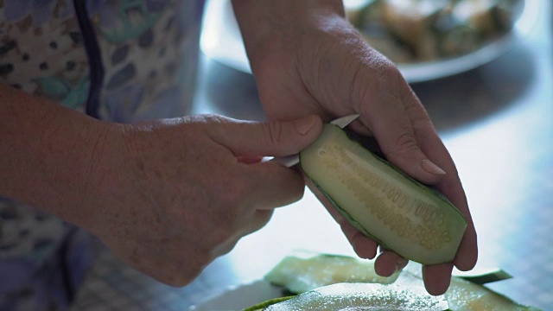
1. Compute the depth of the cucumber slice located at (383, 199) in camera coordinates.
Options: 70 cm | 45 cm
70 cm
